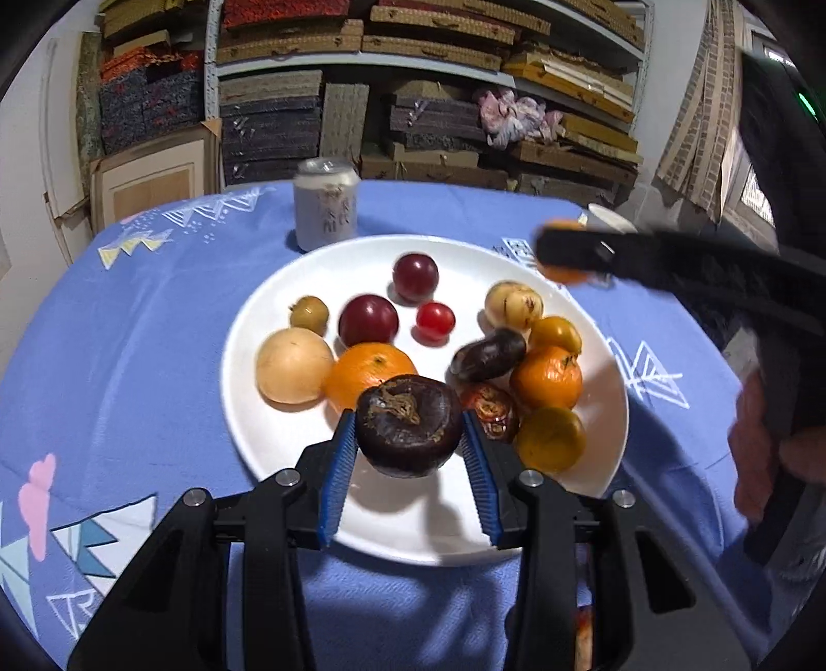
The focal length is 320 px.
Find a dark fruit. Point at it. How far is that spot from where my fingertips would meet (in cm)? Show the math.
Where the fingertips would meet: at (406, 423), depth ≈ 13.1 cm
Dark fruit: at (409, 424), depth ≈ 10.5 cm
Forward = object depth − fingertip depth = 10.5 − 13.1 = -2.6 cm
Right of the fingertips ≈ 0.1 cm
Down from the fingertips ≈ -0.6 cm
Straight-line distance = √(forward² + right² + down²) = √((-2.6)² + 0.1² + (-0.6)²) = 2.7 cm
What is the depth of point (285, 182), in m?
0.411
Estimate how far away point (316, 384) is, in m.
0.164
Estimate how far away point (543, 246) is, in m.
0.128
